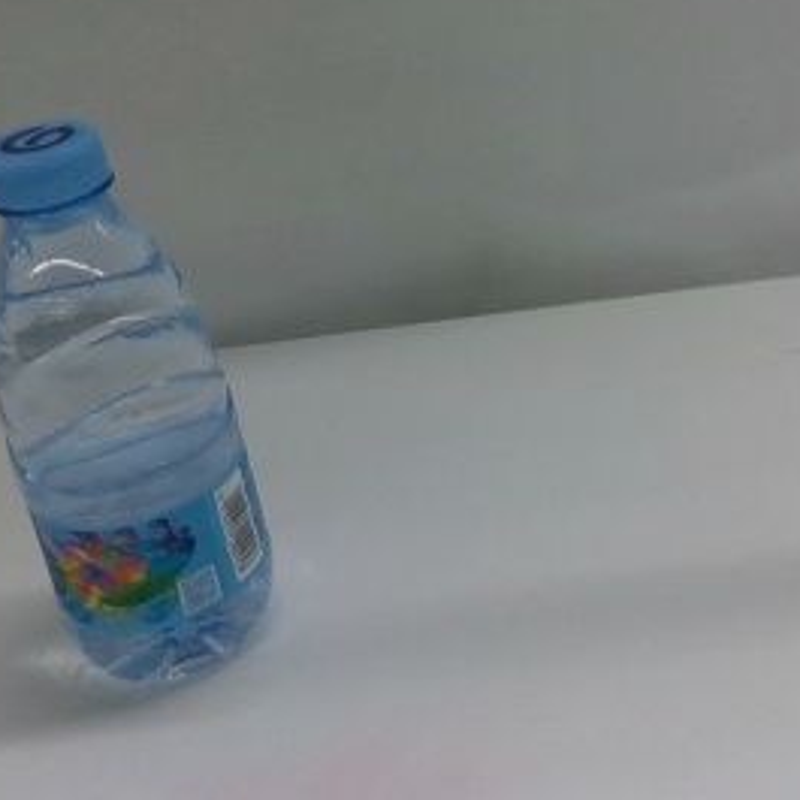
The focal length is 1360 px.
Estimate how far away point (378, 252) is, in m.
0.601
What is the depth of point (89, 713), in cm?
40.2
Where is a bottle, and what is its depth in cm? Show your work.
Position in the image: (116, 396)
Edges: (24, 131), (200, 671)
Size in the image = √((200 - 24)² + (671 - 131)²) = 568 px
Real size ≈ 16.6 cm
Depth = focal length · real size / size in the image = 1360 · 16.6 / 568 = 39.7 cm
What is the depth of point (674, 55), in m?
0.570
